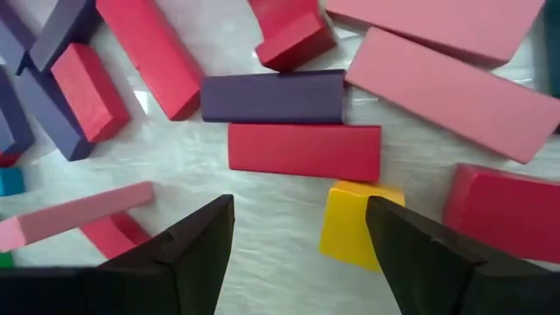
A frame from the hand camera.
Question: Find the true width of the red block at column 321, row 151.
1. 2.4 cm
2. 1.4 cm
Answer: 1

